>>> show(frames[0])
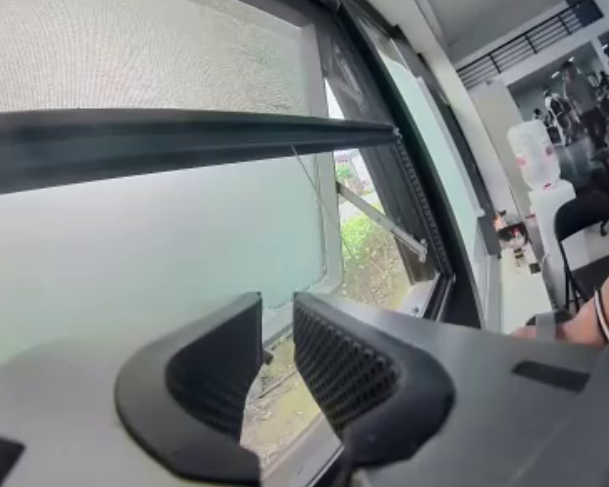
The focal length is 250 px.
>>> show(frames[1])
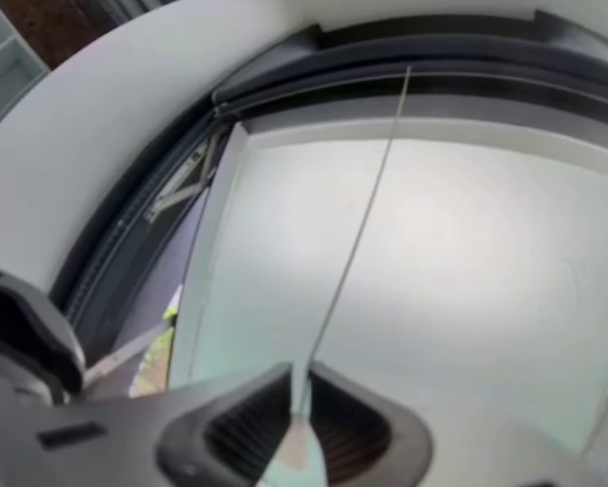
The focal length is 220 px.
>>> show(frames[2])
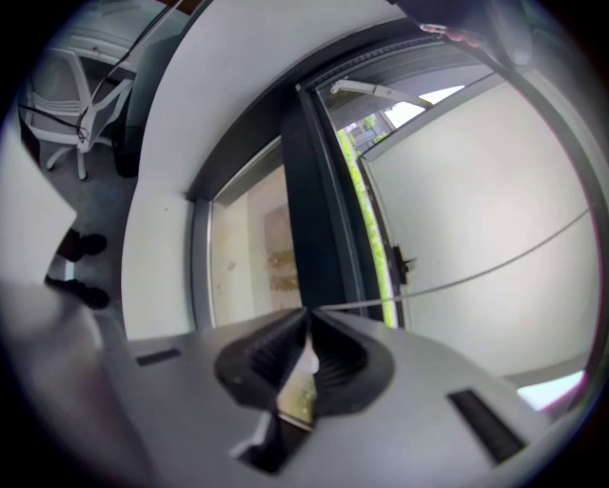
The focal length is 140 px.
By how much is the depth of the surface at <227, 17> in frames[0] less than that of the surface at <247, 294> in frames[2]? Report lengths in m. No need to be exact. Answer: 0.24 meters
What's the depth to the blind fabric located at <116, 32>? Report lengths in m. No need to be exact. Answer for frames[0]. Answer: 0.23 meters
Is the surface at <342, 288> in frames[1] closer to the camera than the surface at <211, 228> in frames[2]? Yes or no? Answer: Yes
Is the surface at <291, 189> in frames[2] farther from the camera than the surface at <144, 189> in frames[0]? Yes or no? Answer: No
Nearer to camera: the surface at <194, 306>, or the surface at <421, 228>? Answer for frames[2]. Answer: The surface at <421, 228>
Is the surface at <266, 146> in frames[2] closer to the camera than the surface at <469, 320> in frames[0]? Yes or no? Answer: Yes
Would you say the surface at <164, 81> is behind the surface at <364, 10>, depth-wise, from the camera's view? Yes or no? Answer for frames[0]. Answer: No
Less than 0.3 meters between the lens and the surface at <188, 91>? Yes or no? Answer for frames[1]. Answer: No
